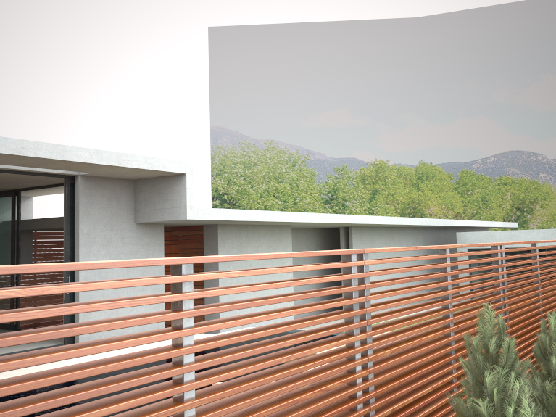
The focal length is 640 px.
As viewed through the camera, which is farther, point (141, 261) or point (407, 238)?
point (407, 238)

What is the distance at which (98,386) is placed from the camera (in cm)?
268

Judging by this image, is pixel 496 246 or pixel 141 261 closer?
pixel 141 261

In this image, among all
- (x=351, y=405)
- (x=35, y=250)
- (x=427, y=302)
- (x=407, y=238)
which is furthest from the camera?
(x=407, y=238)

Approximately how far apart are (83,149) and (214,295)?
26.8 feet

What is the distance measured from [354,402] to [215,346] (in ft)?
5.11

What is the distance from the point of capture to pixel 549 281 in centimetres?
950

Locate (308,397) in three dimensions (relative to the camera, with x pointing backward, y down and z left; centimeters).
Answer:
(-394, 114, -18)

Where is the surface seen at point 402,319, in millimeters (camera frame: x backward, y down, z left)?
(-5385, 923, -1040)

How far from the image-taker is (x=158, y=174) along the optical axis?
1282 centimetres

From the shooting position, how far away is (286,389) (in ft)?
12.3

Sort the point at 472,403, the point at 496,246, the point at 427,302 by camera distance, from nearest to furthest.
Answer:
the point at 472,403, the point at 427,302, the point at 496,246

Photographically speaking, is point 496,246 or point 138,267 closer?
point 496,246

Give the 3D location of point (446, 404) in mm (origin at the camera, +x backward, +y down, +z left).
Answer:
(-5983, 1801, -1550)

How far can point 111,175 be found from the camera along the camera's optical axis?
12.8 metres

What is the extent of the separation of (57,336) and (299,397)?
1.80m

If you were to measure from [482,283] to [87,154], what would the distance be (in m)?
6.91

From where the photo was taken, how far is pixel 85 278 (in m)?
12.5

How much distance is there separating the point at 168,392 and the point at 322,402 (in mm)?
1405

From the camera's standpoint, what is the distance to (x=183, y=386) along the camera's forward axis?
305 cm

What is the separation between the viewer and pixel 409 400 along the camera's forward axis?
516cm

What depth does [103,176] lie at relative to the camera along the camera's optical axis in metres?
12.9

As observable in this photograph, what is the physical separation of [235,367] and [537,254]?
6.76 meters
